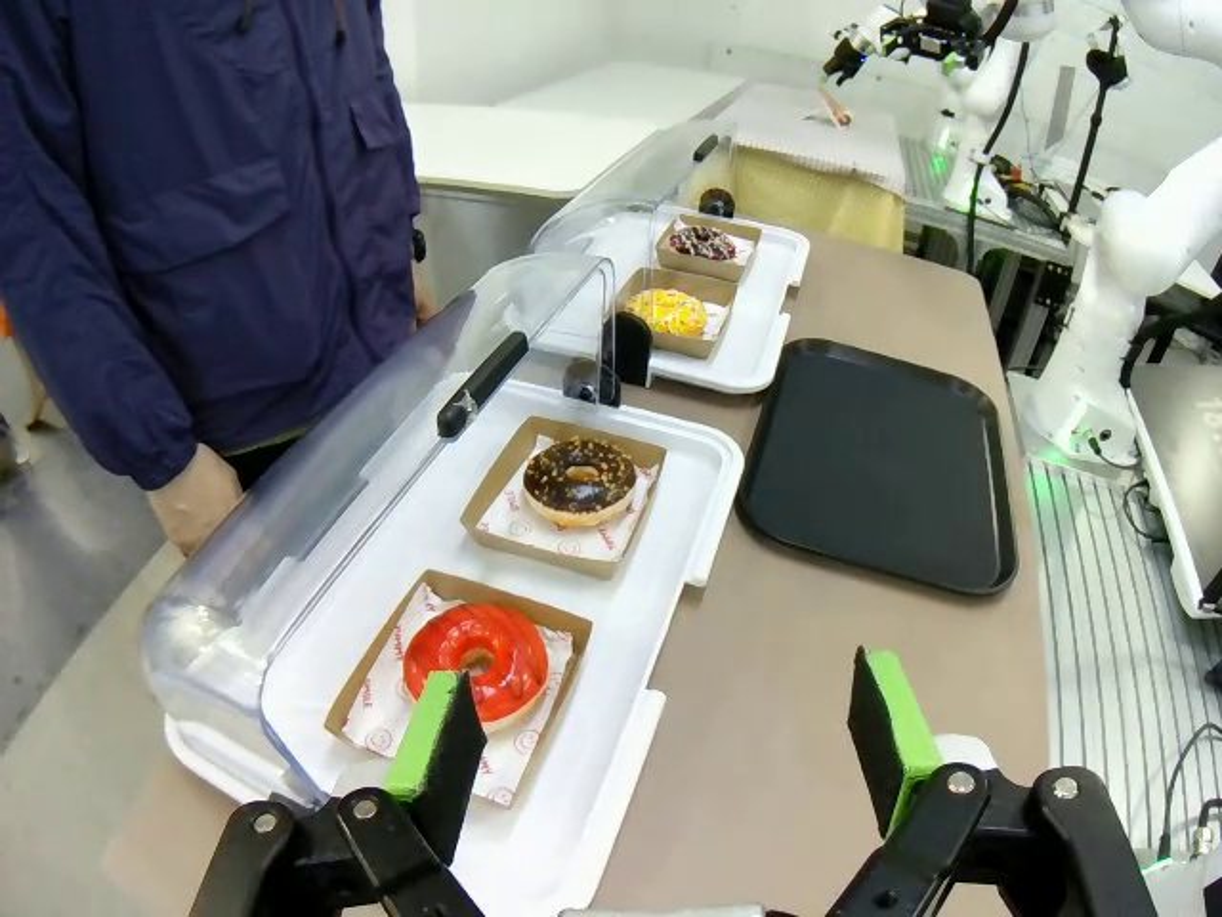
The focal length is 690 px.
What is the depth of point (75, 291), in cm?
39.5
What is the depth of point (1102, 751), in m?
0.539
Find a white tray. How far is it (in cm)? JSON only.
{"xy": [739, 367], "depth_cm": 74.4}
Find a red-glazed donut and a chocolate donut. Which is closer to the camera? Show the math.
Red-glazed donut: at (489, 640), depth ≈ 43.6 cm
Chocolate donut: at (579, 482), depth ≈ 56.5 cm
Depths: 43.6 < 56.5
Closer: red-glazed donut
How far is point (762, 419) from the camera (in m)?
0.677
